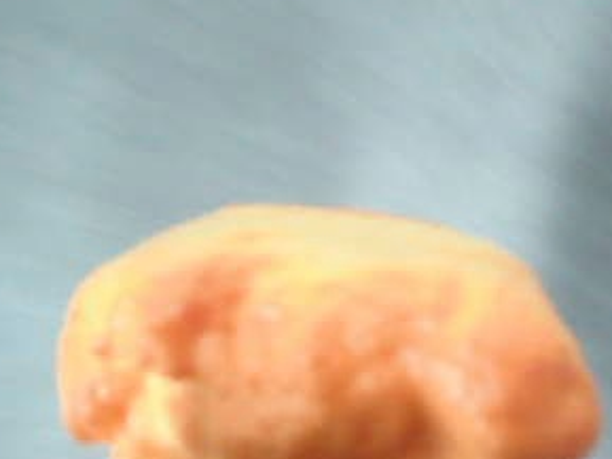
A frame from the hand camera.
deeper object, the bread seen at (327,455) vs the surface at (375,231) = The surface at (375,231)
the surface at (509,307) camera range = 8.4 cm
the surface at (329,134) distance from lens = 24.2 cm
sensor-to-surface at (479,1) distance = 23.2 cm
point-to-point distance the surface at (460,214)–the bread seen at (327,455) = 16.0 cm
